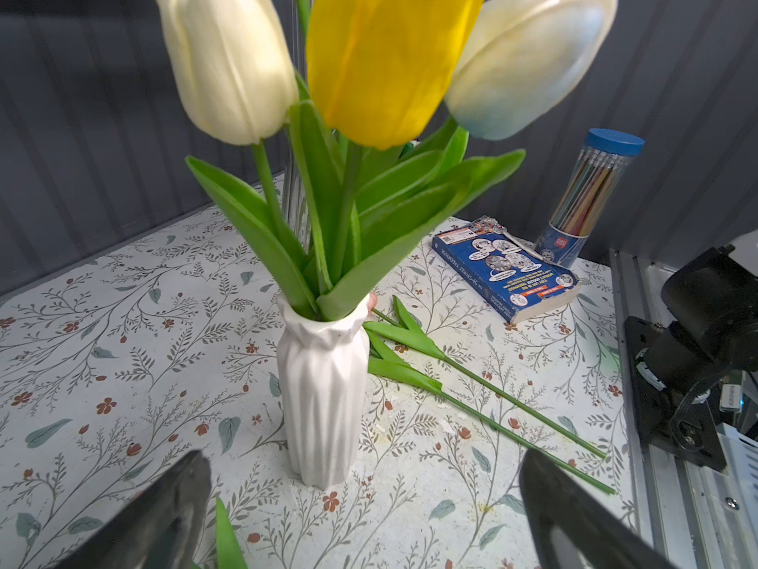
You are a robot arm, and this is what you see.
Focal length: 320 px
**Question:** A laser rangefinder at the camera fires one pulse that strikes both the white ceramic vase and the blue-covered book. Does the reflection off the white ceramic vase come back later?
**Answer:** no

**Question:** If the gripper slid straight sideways into the blue-covered book, which side of the blue-covered book, as the camera sees it, would take the hit, right or left?
**Answer:** left

**Question:** Splitting the picture with one vertical line so the white ceramic vase and the blue-covered book land on different sides, which side gets the blue-covered book: right or left?
**Answer:** right

**Question:** If both were the same real size, which would look smaller in the photo: the white ceramic vase or the blue-covered book?
**Answer:** the blue-covered book

